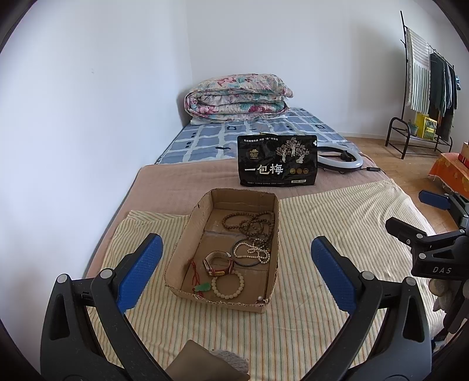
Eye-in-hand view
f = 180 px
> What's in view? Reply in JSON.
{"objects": ["open box", "bracelets and cords", "black bag", "folded quilt", "bed", "clothes rack", "robot grippers"]}
> Compute the depth of the open cardboard box @ column 176, row 261 in camera coordinates.
28.8 cm, roughly.
> What is the depth value of the folded floral quilt @ column 237, row 98?
The folded floral quilt @ column 237, row 98 sits about 112.1 cm away.
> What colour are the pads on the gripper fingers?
The pads on the gripper fingers are blue.
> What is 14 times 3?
14 times 3 is 42.
> Do you know how wide the black snack bag @ column 277, row 161 is?
Probably around 15.3 cm.
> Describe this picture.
A bedroom is seen from behind robot grippers, with an open box of bracelets and cords on a bed, a dark bag behind it, a folded quilt further back and a clothes rack to the right.
